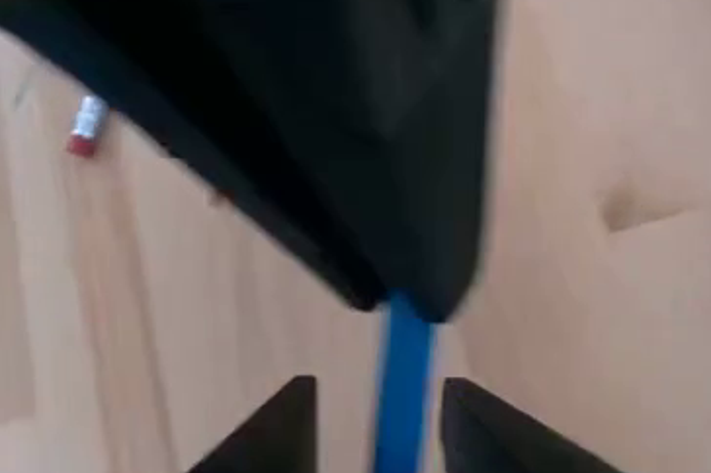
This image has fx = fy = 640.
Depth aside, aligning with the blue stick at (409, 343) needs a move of 0.1 centimeters right and 1.7 centimeters up.
